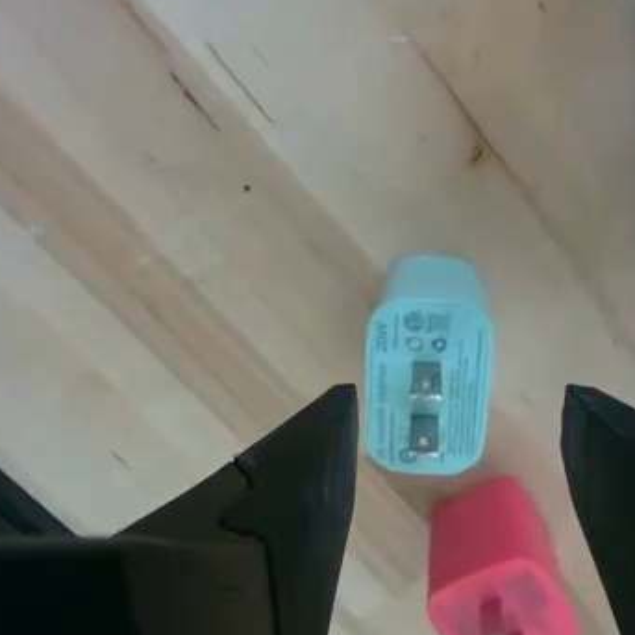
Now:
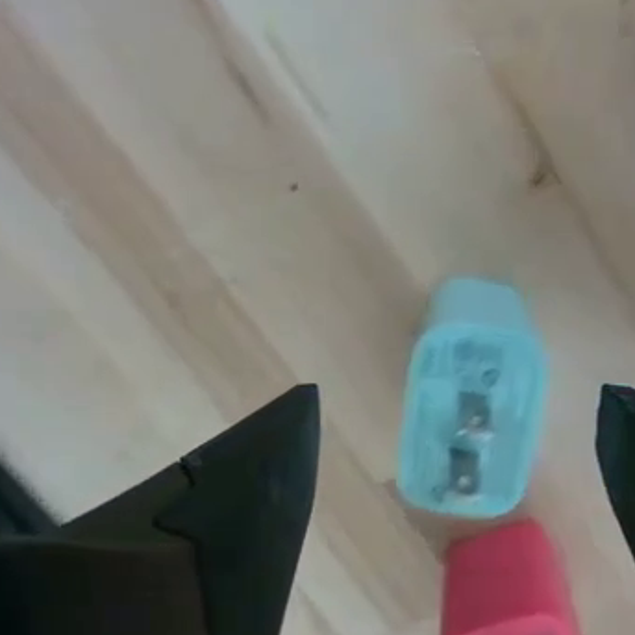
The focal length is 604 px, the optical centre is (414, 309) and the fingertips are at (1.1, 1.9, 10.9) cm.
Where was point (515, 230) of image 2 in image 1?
[459, 205]
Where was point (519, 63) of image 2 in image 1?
[448, 48]
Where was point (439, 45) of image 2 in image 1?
[368, 38]
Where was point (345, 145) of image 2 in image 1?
[290, 143]
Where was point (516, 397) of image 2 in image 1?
[466, 361]
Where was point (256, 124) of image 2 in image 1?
[205, 132]
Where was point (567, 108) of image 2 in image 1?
[496, 86]
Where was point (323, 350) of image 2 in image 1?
[289, 334]
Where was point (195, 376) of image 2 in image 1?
[173, 372]
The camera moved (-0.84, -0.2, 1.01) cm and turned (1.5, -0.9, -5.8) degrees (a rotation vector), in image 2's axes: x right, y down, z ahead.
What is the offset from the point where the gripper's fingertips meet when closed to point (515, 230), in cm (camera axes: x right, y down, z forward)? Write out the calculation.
In image 1: (459, 205)
Lens distortion: small
With the camera's turn undone = (459, 205) rotated by (-1.5, 0.9, 5.8) degrees = (478, 227)
Parallax in x = 478 - 515 = -37 px
Pixels from centre = 478 - 414 = 64 px
Depth = (focal length * move right - pixels from centre * move ahead) / parallax = (604 * (-0.84) - 64 * 1.01) / (-37) = (-507.36 - 64.64) / (-37) = -572 / (-37) = 15.5 cm
Right of the camera = (x - centre x) * depth / focal length = (515 - 414) * 15.5 / 604 = 2.6 cm
Down from the camera = (y - centre y) * depth / focal length = (230 - 309) * 15.5 / 604 = -2.0 cm
From the fingertips = (right, down, depth) - fingertips = (2.6, -2.0, 15.5) - (1.1, 1.9, 10.9) = (1.5, -3.9, 4.6) cm
Would closing now pinch that exact spot? no
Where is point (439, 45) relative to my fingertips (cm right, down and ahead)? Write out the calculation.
In image 1: (368, 38)
Lens distortion: small
With the camera's turn undone = (368, 38) rotated by (-1.5, 0.9, 5.8) degrees = (404, 54)
Parallax in x = 404 - 439 = -35 px
Pixels from centre = 404 - 414 = -10 px
Depth = (focal length * move right - pixels from centre * move ahead) / parallax = (604 * (-0.84) - (-10) * 1.01) / (-35) = (-507.36 - (-10.1)) / (-35) = -497.26 / (-35) = 14.2 cm
Right of the camera = (x - centre x) * depth / focal length = (439 - 414) * 14.2 / 604 = 0.6 cm
Down from the camera = (y - centre y) * depth / focal length = (45 - 309) * 14.2 / 604 = -6.2 cm
From the fingertips = (right, down, depth) - fingertips = (0.6, -6.2, 14.2) - (1.1, 1.9, 10.9) = (-0.5, -8.1, 3.3) cm
Would closing now pinch that exact spot? no
